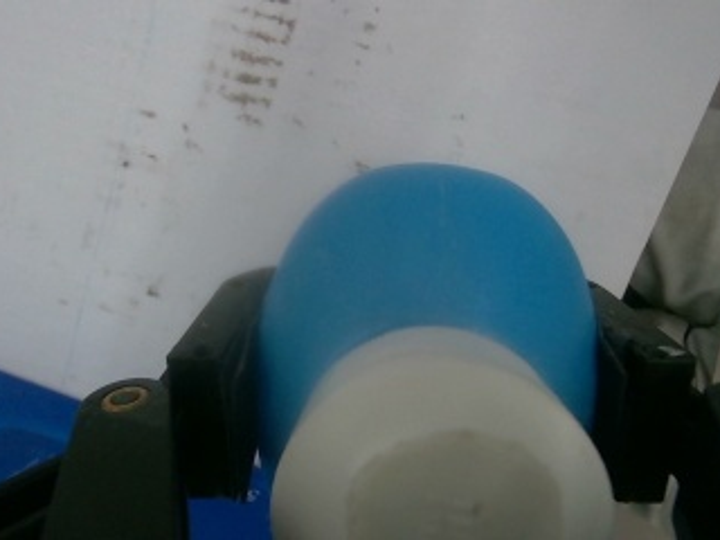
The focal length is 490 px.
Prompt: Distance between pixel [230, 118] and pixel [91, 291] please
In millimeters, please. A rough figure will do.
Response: 135

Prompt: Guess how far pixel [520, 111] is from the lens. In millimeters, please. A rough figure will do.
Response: 260

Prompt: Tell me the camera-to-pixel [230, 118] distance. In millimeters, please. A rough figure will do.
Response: 272

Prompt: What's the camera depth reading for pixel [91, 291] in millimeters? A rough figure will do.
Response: 292

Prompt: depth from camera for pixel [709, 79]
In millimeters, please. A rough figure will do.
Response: 252

